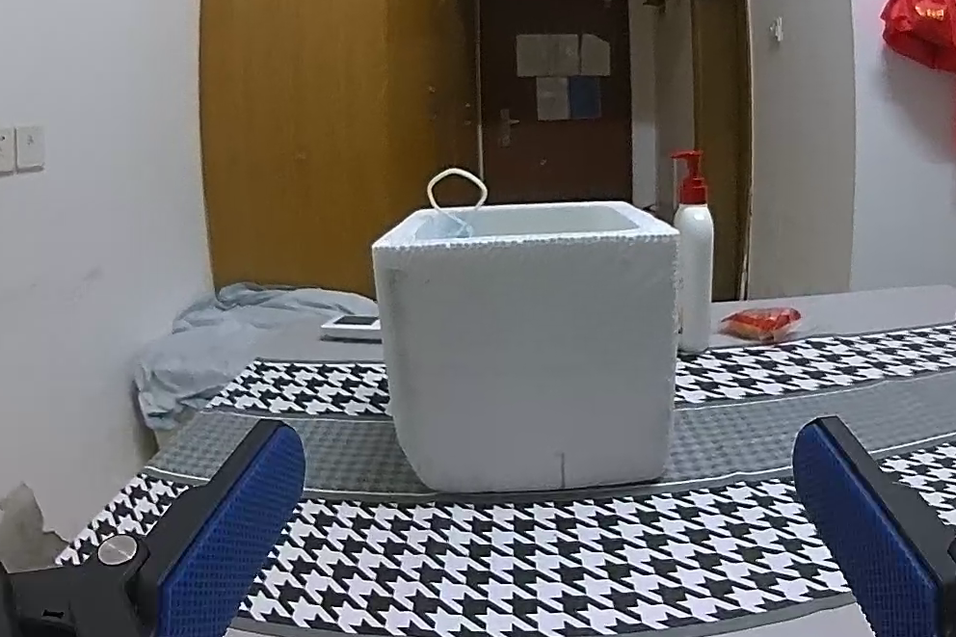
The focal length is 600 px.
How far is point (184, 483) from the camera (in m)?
0.337
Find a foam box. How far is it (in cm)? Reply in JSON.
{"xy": [529, 337], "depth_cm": 33.2}
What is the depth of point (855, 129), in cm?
145.3
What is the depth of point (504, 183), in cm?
409.7
